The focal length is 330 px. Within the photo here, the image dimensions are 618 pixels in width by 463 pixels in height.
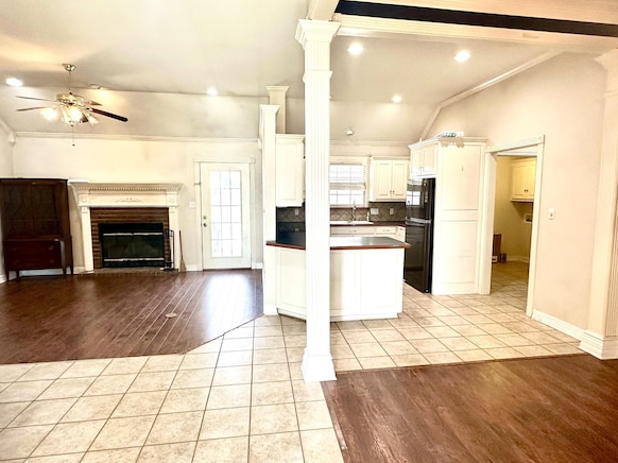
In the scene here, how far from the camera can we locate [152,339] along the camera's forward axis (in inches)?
135

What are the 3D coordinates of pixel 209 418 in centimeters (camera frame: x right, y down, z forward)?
(-65, 123, 221)

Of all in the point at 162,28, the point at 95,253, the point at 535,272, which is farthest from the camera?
the point at 95,253

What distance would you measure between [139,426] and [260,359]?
3.46 ft

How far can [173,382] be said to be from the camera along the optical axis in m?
2.63

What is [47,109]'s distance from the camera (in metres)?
3.85

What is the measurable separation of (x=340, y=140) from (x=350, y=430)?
527cm

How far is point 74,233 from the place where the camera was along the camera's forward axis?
6193mm

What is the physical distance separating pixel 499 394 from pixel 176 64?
181 inches

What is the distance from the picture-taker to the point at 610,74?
2836 millimetres

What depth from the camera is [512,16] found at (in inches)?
98.1

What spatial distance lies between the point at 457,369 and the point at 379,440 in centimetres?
114

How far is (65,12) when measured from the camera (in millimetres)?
2883

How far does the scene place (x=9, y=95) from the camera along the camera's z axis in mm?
5111

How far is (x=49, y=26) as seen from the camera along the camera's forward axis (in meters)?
3.10

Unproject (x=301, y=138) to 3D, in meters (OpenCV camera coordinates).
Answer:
(-0.09, -1.13, 3.99)

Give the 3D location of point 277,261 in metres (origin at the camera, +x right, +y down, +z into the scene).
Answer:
(-0.37, 0.36, 3.99)

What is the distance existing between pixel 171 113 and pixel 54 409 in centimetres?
467

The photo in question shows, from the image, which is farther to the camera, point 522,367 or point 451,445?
point 522,367

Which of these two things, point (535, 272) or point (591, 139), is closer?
point (591, 139)

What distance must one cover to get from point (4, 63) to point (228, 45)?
2884 millimetres

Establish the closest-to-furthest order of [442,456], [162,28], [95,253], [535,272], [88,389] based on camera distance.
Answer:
[442,456] < [88,389] < [162,28] < [535,272] < [95,253]
